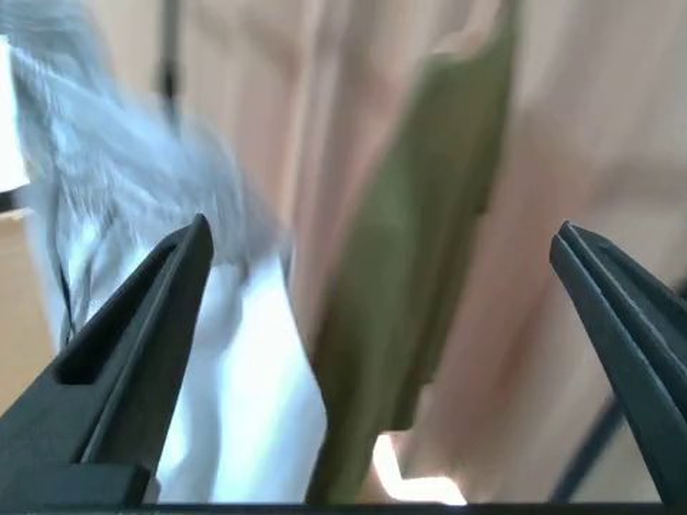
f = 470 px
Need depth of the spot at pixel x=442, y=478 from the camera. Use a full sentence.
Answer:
The spot at pixel x=442, y=478 lies at roughly 41.8 inches from the camera.
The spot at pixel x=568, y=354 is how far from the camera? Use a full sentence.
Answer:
The distance between the lens and the spot at pixel x=568, y=354 is 30.2 inches.
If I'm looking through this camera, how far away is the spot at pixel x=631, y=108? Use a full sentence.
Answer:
The distance between the camera and the spot at pixel x=631, y=108 comes out to 22.9 inches.
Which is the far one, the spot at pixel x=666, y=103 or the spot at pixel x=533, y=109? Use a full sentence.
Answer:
Seen from the camera, of the spot at pixel x=666, y=103 and the spot at pixel x=533, y=109 the further one is the spot at pixel x=533, y=109.
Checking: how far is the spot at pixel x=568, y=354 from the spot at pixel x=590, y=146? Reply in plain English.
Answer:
Straight-line distance, the spot at pixel x=568, y=354 to the spot at pixel x=590, y=146: 13.7 inches.
